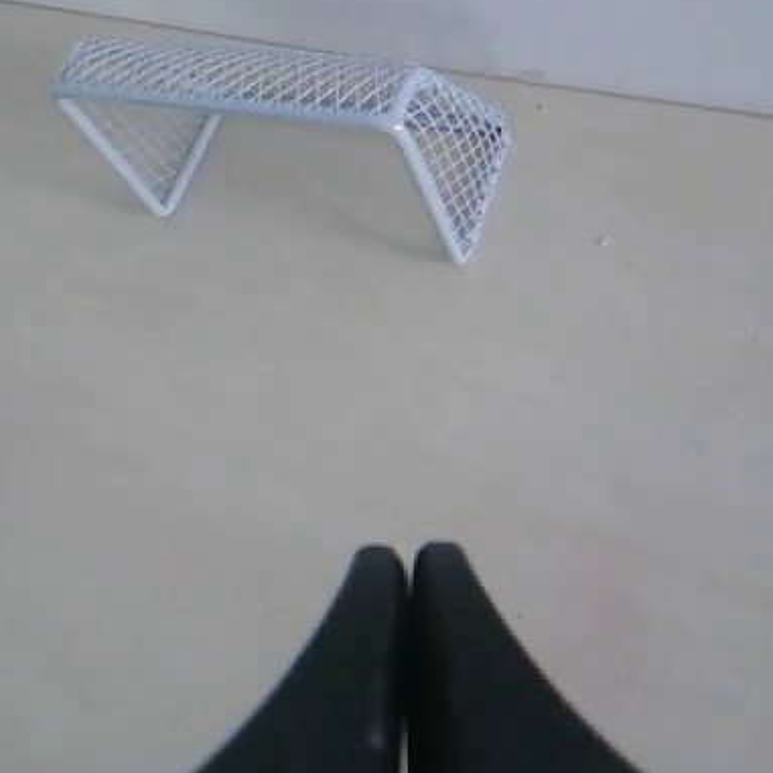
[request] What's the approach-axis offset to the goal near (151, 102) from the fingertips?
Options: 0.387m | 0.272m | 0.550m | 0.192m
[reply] 0.387m
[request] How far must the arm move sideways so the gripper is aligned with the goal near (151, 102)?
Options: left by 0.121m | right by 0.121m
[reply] left by 0.121m
